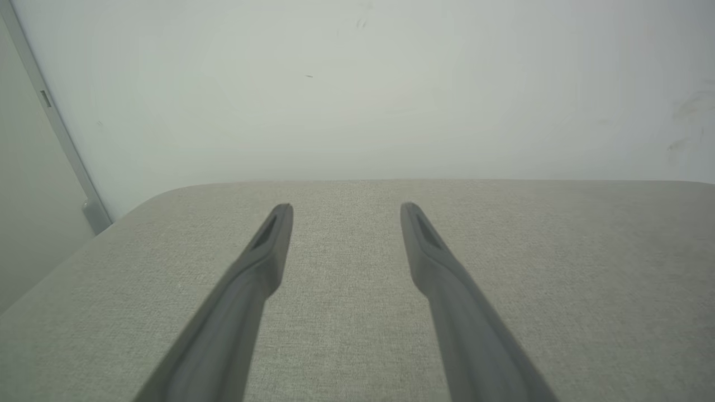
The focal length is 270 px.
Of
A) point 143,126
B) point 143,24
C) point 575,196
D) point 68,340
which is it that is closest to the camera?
point 68,340

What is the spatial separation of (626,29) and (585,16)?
9.4 centimetres

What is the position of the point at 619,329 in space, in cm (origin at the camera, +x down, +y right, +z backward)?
(11.7, 21.9, -21.5)

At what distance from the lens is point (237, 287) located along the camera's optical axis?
69 millimetres

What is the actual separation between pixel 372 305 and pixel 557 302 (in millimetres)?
167

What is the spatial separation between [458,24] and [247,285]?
605mm

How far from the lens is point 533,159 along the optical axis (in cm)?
63.5

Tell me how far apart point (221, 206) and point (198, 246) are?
0.328 ft

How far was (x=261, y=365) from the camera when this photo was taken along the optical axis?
0.20 m

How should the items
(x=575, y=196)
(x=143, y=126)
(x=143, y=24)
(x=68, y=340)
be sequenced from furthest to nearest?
1. (x=143, y=126)
2. (x=143, y=24)
3. (x=575, y=196)
4. (x=68, y=340)

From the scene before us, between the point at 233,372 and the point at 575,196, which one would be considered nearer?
the point at 233,372

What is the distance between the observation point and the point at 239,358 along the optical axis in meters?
0.06

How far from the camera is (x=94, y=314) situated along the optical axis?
0.798 ft

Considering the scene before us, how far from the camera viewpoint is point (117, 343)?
0.22 meters

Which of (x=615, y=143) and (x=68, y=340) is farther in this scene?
(x=615, y=143)

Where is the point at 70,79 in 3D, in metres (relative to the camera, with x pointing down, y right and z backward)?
(-0.252, -0.650, -0.575)

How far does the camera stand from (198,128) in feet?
2.05

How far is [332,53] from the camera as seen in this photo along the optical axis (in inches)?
21.43

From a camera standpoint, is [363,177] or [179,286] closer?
[179,286]

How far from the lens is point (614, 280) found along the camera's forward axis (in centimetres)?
25.7

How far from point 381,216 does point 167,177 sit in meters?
0.62

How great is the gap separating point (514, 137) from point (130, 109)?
882 mm

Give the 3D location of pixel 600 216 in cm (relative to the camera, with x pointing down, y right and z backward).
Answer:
(3.5, 32.5, -35.4)
